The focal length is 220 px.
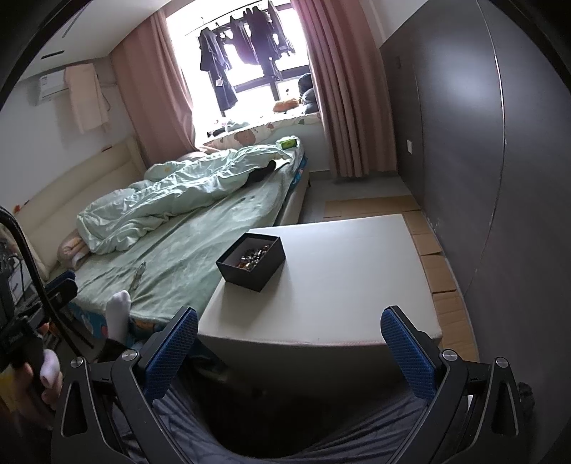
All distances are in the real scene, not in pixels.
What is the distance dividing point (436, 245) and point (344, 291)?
2.928 feet

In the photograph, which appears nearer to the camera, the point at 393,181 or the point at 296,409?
the point at 296,409

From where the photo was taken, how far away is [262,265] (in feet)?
1.42

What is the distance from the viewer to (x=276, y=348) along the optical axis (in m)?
0.33

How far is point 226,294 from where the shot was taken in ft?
1.46

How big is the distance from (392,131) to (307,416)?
1.91m

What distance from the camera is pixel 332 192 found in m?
1.73

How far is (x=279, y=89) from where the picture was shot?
2.27 metres

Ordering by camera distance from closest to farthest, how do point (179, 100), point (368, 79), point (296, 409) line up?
point (296, 409)
point (368, 79)
point (179, 100)

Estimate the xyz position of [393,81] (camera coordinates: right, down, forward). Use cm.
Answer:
(75.6, -119.5, 112.2)

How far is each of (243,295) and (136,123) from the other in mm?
2599

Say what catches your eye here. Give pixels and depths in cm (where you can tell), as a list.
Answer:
- jewelry (254, 256)
- table (339, 271): 42.6 cm

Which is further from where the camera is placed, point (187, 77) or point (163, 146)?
point (163, 146)

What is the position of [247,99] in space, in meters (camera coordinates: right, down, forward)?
(-0.536, -1.930, 2.392)

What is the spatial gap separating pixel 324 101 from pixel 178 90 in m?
1.36

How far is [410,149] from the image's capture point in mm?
1238

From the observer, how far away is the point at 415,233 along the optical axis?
107.7cm

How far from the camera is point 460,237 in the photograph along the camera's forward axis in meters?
0.71
